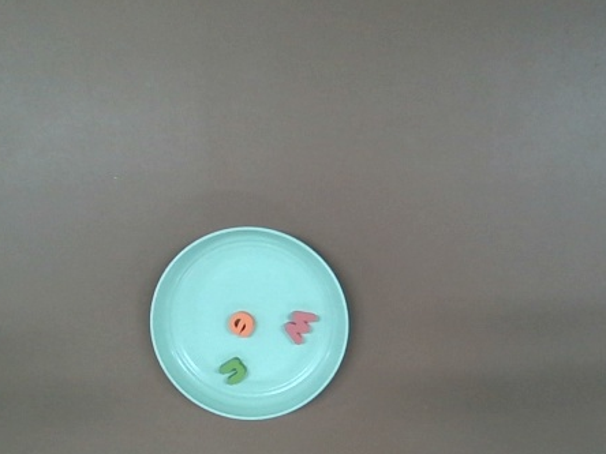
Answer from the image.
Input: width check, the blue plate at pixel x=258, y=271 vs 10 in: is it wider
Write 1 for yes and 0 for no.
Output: 0
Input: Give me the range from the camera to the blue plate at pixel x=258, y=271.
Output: About 21.0 in.
